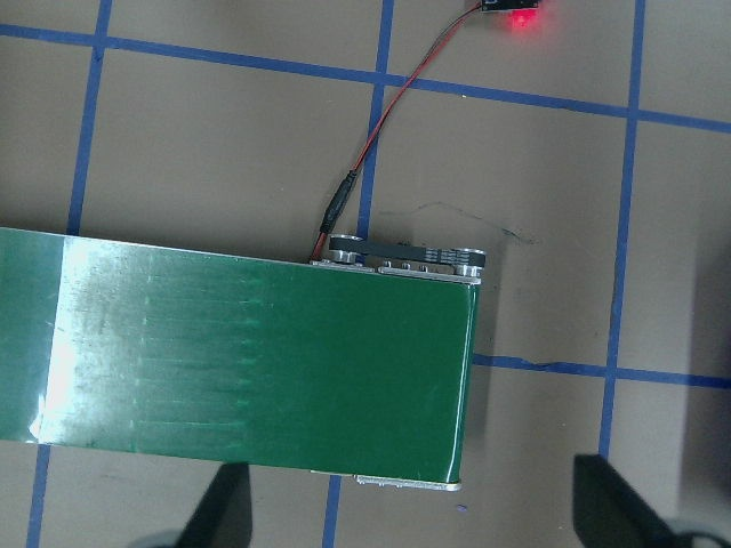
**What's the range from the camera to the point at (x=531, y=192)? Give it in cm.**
roughly 47.5 cm

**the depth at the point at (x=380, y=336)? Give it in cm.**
roughly 39.4 cm

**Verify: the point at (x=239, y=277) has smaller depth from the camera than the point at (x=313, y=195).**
yep

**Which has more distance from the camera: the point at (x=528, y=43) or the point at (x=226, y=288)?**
the point at (x=528, y=43)

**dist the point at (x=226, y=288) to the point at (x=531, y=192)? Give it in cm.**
roughly 27.8 cm

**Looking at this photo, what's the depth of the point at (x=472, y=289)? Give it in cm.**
roughly 39.8 cm

